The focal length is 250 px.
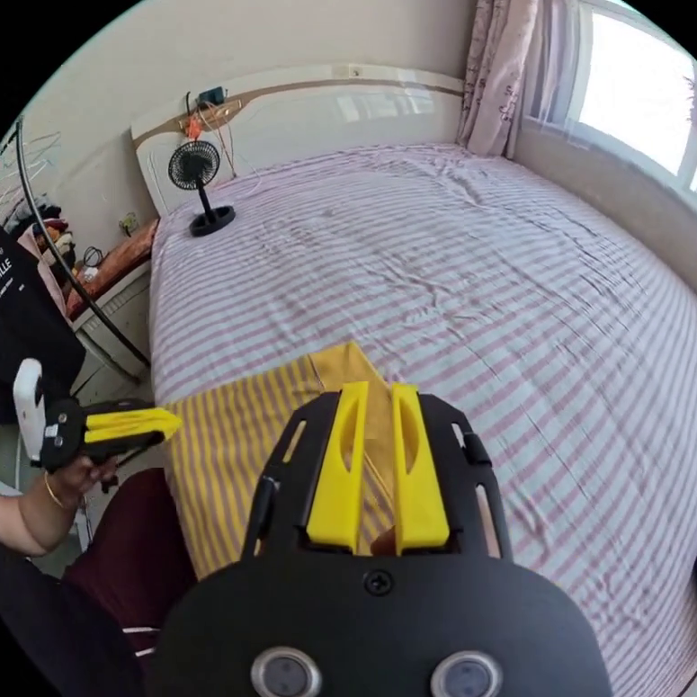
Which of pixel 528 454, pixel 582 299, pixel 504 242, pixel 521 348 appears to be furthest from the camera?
pixel 504 242

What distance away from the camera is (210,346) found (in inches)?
23.76

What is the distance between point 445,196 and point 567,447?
3.988 feet

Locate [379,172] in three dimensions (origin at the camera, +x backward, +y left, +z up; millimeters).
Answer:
(-1354, -159, 1089)

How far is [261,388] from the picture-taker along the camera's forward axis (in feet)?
1.538

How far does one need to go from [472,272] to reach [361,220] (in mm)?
491

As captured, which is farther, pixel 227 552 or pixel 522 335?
pixel 522 335

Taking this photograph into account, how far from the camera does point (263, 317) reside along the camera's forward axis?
25.79 inches

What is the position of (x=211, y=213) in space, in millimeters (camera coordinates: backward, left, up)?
(-1125, 713, 708)

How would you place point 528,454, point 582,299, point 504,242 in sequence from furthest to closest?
point 504,242 > point 582,299 > point 528,454

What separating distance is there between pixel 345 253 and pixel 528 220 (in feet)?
2.984

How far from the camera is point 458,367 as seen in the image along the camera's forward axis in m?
0.493

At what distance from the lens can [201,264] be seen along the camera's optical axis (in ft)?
2.883

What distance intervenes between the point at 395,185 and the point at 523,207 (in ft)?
2.279

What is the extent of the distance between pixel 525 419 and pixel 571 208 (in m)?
1.705

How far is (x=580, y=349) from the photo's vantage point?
480 millimetres

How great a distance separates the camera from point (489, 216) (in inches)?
37.46

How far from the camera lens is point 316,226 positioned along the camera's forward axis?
0.946 m

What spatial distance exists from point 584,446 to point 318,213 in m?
1.192

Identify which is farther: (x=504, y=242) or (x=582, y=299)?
(x=504, y=242)

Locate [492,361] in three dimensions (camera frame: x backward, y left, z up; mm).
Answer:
(-490, -312, -22)

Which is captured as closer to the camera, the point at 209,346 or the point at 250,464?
the point at 250,464

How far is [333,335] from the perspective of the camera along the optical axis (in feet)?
1.915
